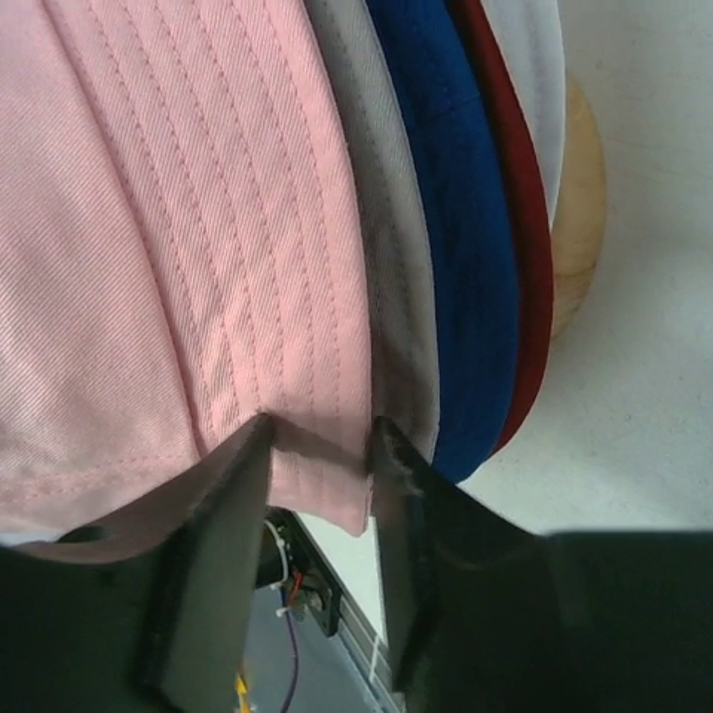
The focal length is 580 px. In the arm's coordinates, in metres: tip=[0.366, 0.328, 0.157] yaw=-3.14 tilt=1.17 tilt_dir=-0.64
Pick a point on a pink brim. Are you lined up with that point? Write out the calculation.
Pink brim: pixel (321, 438)
Going straight down, the gripper lands at: (320, 430)
Error right in the picture ≈ 0.001 m
Error up in the picture ≈ -0.002 m
Picture right, in the arm's axes = (cos(yaw), sin(yaw)) = (cos(-3.14), sin(-3.14)) = (-1.000, -0.002)
Picture up, in the arm's axes = (-sin(yaw), cos(yaw)) = (0.002, -1.000)
Move = error right × picture right + error up × picture up = 0.001 × (-1.000, -0.002) + (-0.002) × (0.002, -1.000) = (-0.001, 0.002) m
New position = tip + move = (0.366, 0.328) + (-0.001, 0.002) = (0.365, 0.330) m
Length of the move = √((-0.001)² + 0.002²) = 0.002 m
Lined up (within 0.02 m)? 0.002 < 0.02, so yes
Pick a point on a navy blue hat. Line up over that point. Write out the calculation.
Navy blue hat: pixel (462, 223)
Going straight down, the gripper lands at: (320, 430)
Error right in the picture ≈ 0.017 m
Error up in the picture ≈ 0.052 m
Picture right, in the arm's axes = (cos(yaw), sin(yaw)) = (cos(-3.14), sin(-3.14)) = (-1.000, -0.002)
Picture up, in the arm's axes = (-sin(yaw), cos(yaw)) = (0.002, -1.000)
Move = error right × picture right + error up × picture up = 0.017 × (-1.000, -0.002) + 0.052 × (0.002, -1.000) = (-0.017, -0.052) m
New position = tip + move = (0.366, 0.328) + (-0.017, -0.052) = (0.349, 0.276) m
Length of the move = √((-0.017)² + (-0.052)²) = 0.055 m
Lined up before the move (within 0.02 m)? 0.055 ≥ 0.02, so no
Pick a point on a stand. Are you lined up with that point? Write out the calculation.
Stand: pixel (580, 207)
Going straight down, the gripper lands at: (320, 430)
Error right in the picture ≈ -0.028 m, after correcting for the viewing angle (in raw pixels, the point is right of the landing spot)
Error up in the picture ≈ 0.054 m
Picture right, in the arm's axes = (cos(yaw), sin(yaw)) = (cos(-3.14), sin(-3.14)) = (-1.000, -0.002)
Picture up, in the arm's axes = (-sin(yaw), cos(yaw)) = (0.002, -1.000)
Move = error right × picture right + error up × picture up = -0.028 × (-1.000, -0.002) + 0.054 × (0.002, -1.000) = (0.028, -0.054) m
New position = tip + move = (0.366, 0.328) + (0.028, -0.054) = (0.394, 0.274) m
Length of the move = √(0.028² + (-0.054)²) = 0.061 m
Lined up (within 0.02 m)? 0.061 ≥ 0.02, so no
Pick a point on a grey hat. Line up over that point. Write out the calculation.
Grey hat: pixel (389, 223)
Going straight down, the gripper lands at: (320, 430)
Error right in the picture ≈ 0.015 m
Error up in the picture ≈ 0.053 m
Picture right, in the arm's axes = (cos(yaw), sin(yaw)) = (cos(-3.14), sin(-3.14)) = (-1.000, -0.002)
Picture up, in the arm's axes = (-sin(yaw), cos(yaw)) = (0.002, -1.000)
Move = error right × picture right + error up × picture up = 0.015 × (-1.000, -0.002) + 0.053 × (0.002, -1.000) = (-0.015, -0.053) m
New position = tip + move = (0.366, 0.328) + (-0.015, -0.053) = (0.351, 0.275) m
Length of the move = √((-0.015)² + (-0.053)²) = 0.055 m
Lined up before the move (within 0.02 m)? 0.055 ≥ 0.02, so no
